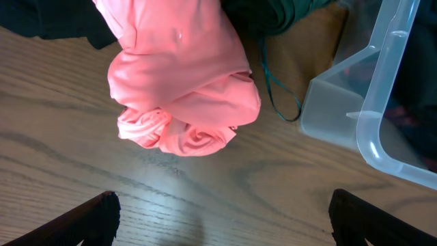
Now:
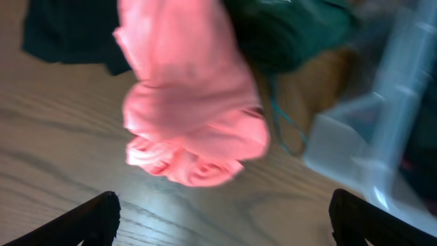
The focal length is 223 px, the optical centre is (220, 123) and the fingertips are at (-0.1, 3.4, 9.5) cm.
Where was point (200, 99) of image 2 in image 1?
[187, 65]
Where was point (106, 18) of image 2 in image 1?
out of view
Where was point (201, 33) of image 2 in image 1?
out of view
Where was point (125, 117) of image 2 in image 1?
[110, 87]
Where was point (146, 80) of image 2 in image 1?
[129, 47]
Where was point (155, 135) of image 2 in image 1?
[142, 104]
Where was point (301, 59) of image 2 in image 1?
[293, 19]
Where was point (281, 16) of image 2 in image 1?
out of view
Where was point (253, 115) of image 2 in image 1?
[244, 80]
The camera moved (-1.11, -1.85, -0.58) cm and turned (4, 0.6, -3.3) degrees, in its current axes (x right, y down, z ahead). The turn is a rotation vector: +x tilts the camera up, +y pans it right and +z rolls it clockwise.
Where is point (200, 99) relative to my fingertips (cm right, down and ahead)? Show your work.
Match in image 1: (187, 65)
Lens distortion: small
With the camera's turn undone = (187, 65) rotated by (-4, -0.6, 3.3) degrees = (188, 79)
Parallax in y = 79 - 99 = -20 px
Pixels from centre = 79 - 123 = -44 px
Depth = (focal length * move down - pixels from centre * move ahead) / parallax = (223 * (-1.85) - (-44) * (-0.58)) / (-20) = (-412.55 - 25.52) / (-20) = -438.07 / (-20) = 21.9 cm
Right of the camera = (x - centre x) * depth / focal length = (200 - 220) * 21.9 / 223 = -2.0 cm
Down from the camera = (y - centre y) * depth / focal length = (99 - 123) * 21.9 / 223 = -2.4 cm
From the fingertips = (right, down, depth) - fingertips = (-2.0, -2.4, 21.9) - (-0.1, 3.4, 9.5) = (-1.9, -5.8, 12.4) cm
Between the fingers? no
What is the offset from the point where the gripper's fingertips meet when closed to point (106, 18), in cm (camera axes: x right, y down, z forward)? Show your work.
Match in image 1: out of view, so can't triangulate
Depth by eye ~ 21.5 cm
Right of the camera = (x - centre x) * depth / focal length = (106 - 220) * 21.5 / 223 = -11.0 cm
Down from the camera = (y - centre y) * depth / focal length = (18 - 123) * 21.5 / 223 = -10.1 cm
From the fingertips = (right, down, depth) - fingertips = (-11.0, -10.1, 21.5) - (-0.1, 3.4, 9.5) = (-10.9, -13.5, 12.0) cm
Between the fingers? no
